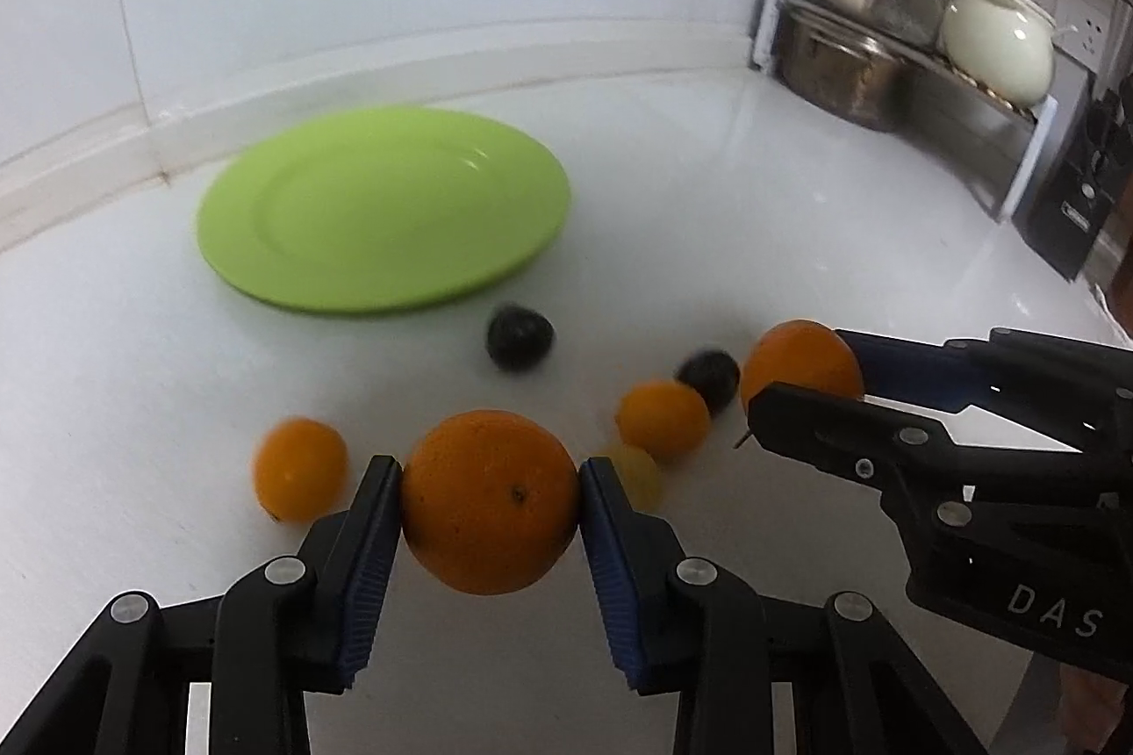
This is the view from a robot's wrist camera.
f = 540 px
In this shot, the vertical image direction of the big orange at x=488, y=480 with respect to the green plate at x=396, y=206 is down.
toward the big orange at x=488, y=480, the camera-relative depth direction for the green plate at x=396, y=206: closer
